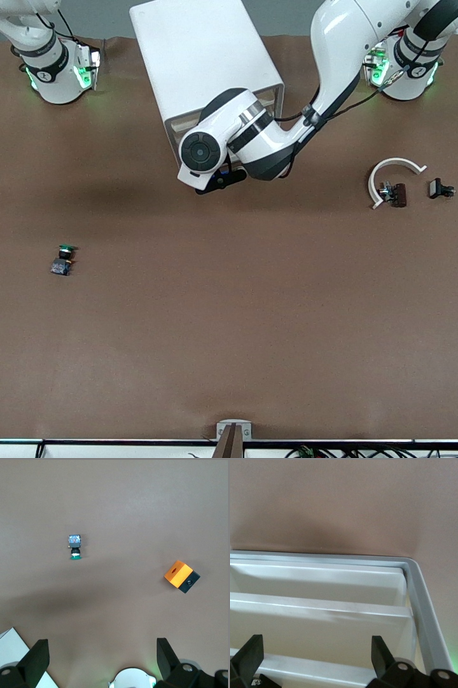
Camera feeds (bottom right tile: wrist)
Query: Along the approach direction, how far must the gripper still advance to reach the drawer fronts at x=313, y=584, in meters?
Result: 0.110 meters forward.
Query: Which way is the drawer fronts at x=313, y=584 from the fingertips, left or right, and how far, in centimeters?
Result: 1.2 centimeters left, more or less.
